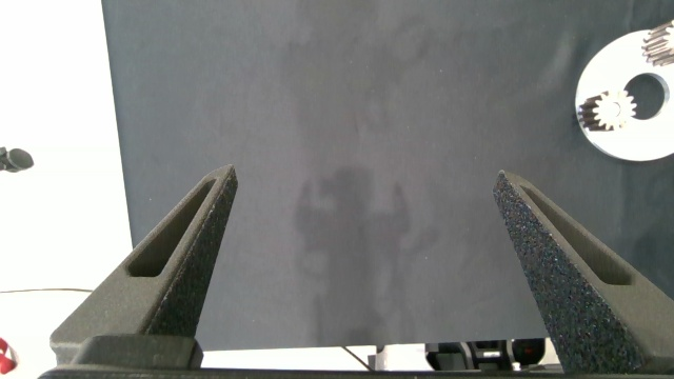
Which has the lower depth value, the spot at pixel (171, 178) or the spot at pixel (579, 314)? the spot at pixel (579, 314)
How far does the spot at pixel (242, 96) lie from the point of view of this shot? 399mm
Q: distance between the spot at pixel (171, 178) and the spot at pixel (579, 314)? 419mm
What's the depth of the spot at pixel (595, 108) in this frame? 365mm
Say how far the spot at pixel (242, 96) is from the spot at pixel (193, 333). 353mm
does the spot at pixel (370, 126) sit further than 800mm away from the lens no
